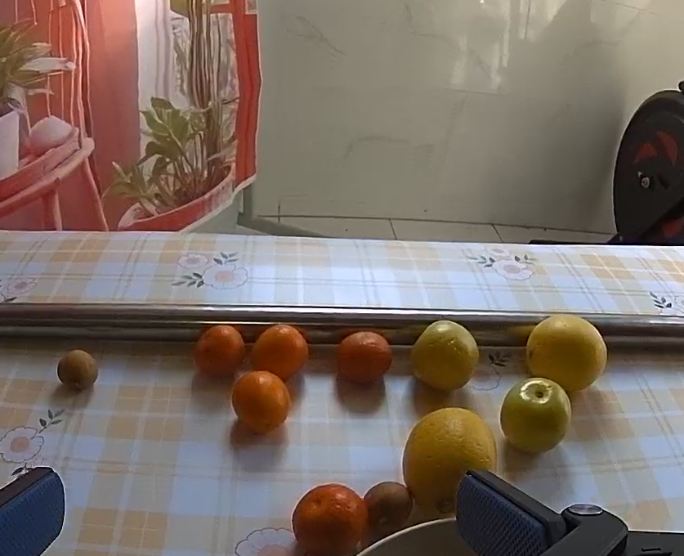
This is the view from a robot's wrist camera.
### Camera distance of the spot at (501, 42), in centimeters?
around 141.5 cm

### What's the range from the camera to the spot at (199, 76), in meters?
around 1.069 m

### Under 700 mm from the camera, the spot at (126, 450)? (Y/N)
Y

